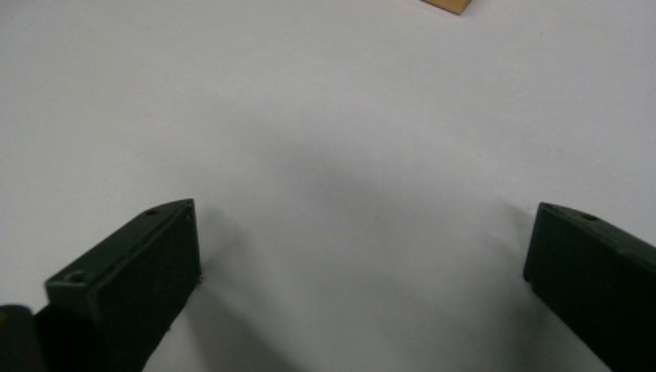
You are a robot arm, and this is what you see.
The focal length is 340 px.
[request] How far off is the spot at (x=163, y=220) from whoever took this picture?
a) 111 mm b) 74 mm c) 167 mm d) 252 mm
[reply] b) 74 mm
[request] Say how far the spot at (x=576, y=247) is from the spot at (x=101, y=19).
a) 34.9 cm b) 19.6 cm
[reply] b) 19.6 cm
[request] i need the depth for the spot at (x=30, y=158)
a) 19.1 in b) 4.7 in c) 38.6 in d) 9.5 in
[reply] b) 4.7 in
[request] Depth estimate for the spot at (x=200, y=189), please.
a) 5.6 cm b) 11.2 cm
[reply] b) 11.2 cm
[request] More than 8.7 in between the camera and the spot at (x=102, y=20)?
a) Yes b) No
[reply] b) No
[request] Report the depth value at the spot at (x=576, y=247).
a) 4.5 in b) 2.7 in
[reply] b) 2.7 in
